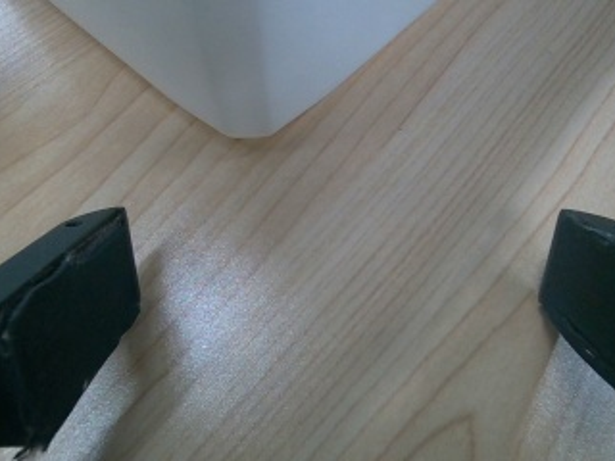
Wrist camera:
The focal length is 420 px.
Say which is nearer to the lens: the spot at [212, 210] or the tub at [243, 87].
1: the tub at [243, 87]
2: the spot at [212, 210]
1
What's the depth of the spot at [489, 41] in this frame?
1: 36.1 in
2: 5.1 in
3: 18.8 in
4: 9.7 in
2
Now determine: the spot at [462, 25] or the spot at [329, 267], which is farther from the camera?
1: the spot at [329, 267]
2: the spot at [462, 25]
2
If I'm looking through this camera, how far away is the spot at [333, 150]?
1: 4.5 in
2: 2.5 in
1
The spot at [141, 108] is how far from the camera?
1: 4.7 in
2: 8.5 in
1
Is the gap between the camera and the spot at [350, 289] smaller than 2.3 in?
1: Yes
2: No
2
